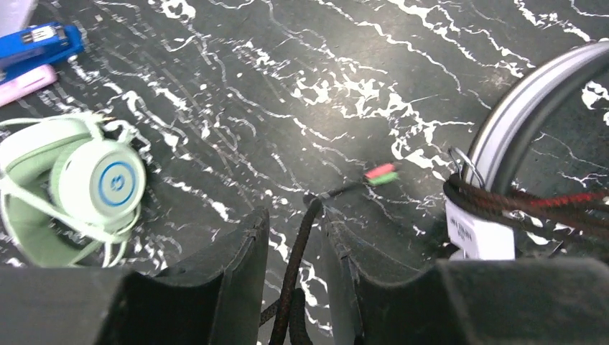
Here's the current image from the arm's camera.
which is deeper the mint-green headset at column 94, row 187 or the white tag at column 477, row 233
The mint-green headset.
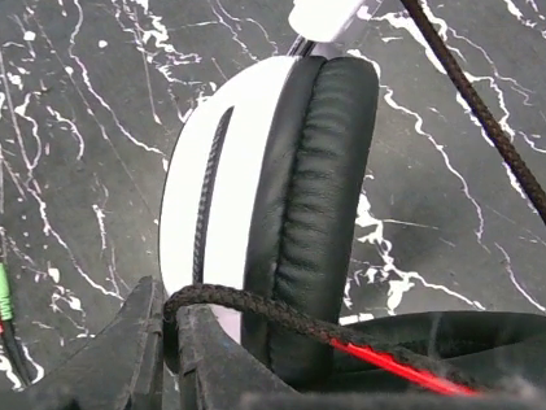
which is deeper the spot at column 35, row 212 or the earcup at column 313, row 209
The spot at column 35, row 212.
